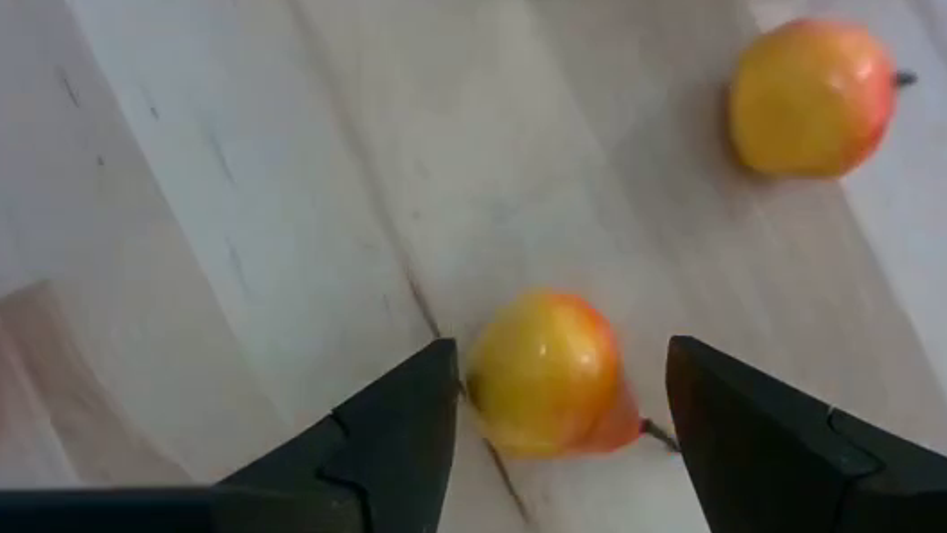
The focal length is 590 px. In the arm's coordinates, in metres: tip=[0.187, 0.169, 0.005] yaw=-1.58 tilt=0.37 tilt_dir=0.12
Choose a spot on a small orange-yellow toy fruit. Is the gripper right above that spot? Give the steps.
Small orange-yellow toy fruit: pixel (816, 83)
Where the gripper would land: (577, 368)
Error right in the picture ≈ 0.043 m
Error up in the picture ≈ 0.051 m
Picture right, in the arm's axes = (cos(yaw), sin(yaw)) = (cos(-1.58), sin(-1.58)) = (-0.009, -1.000)
Picture up, in the arm's axes = (-sin(yaw), cos(yaw)) = (1.000, -0.009)
Move = error right × picture right + error up × picture up = 0.043 × (-0.009, -1.000) + 0.051 × (1.000, -0.009) = (0.051, -0.043) m
Target = tip + move = (0.187, 0.169) + (0.051, -0.043) = (0.238, 0.126) m
Length of the move = √(0.051² + (-0.043)²) = 0.067 m
Lined up (within 0.02 m)? 0.067 ≥ 0.02, so no
